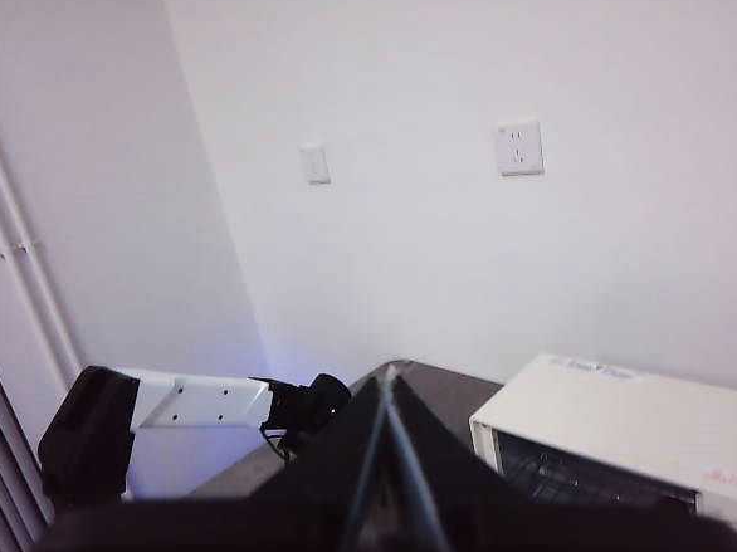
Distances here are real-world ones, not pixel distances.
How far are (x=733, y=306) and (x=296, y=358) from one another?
116.7cm

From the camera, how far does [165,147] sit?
5.030 feet

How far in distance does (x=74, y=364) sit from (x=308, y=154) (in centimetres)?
79.5

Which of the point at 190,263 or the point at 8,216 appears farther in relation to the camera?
the point at 190,263

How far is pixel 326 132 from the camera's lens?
1.26 m

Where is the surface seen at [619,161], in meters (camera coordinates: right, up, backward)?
(0.383, 0.175, -0.859)

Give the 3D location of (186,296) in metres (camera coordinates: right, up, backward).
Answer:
(-0.515, -0.057, -1.630)

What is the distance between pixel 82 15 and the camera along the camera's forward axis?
1366mm

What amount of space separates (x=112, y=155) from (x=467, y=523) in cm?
157.2

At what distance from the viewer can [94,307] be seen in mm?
1482

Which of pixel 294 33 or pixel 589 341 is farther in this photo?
pixel 294 33

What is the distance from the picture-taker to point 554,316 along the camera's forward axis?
1038mm

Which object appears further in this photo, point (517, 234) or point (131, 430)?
point (517, 234)

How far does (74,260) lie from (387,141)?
85.3 cm

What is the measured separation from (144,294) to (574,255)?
3.700ft

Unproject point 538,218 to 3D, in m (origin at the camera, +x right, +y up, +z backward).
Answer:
(0.298, 0.101, -0.985)

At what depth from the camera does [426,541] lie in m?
0.08

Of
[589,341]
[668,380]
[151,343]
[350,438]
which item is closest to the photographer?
[350,438]

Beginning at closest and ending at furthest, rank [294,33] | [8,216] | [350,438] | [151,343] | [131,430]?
[350,438] < [131,430] < [294,33] < [8,216] < [151,343]

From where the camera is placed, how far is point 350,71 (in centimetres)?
114.9

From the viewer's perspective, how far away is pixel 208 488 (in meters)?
1.05

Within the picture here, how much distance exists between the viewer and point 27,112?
1.33m

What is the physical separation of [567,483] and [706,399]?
0.23 metres
